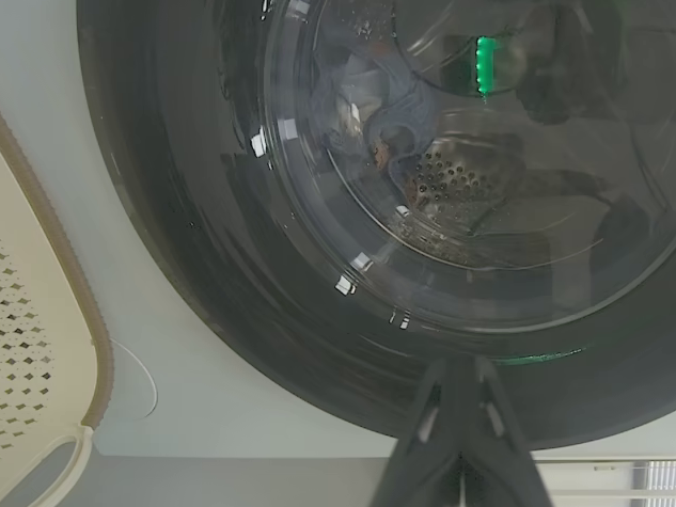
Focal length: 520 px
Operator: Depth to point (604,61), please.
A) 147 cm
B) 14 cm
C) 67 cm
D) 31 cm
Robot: D
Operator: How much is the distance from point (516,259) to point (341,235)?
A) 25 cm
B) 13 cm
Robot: B
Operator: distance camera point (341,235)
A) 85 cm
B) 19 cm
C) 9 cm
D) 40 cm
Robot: D
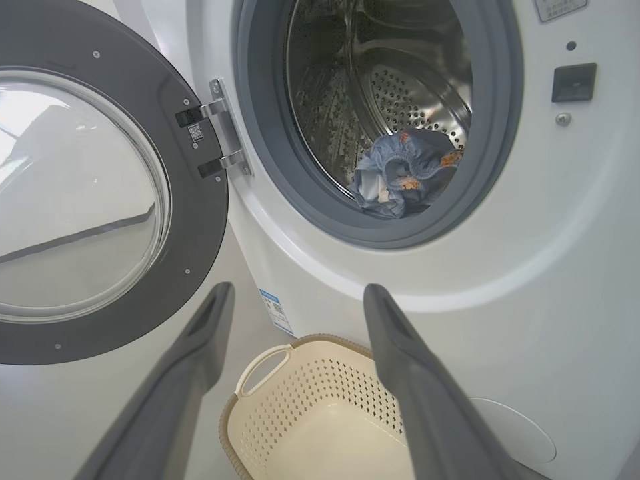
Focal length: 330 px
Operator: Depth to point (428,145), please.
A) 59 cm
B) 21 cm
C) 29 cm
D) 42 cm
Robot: D
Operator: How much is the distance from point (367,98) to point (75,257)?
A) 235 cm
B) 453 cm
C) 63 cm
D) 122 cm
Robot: C
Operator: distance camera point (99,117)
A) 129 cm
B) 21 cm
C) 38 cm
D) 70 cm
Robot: C
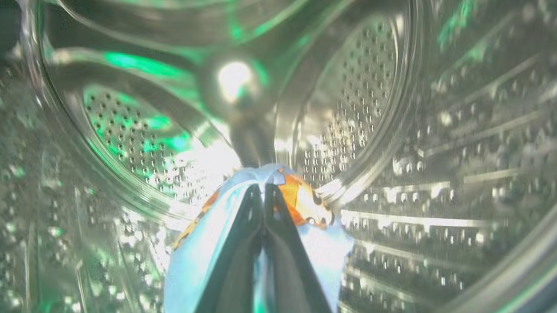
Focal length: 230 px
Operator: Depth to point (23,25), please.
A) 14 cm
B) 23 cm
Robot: B
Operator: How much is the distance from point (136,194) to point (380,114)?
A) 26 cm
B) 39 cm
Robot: B
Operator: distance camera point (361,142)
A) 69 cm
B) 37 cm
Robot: B
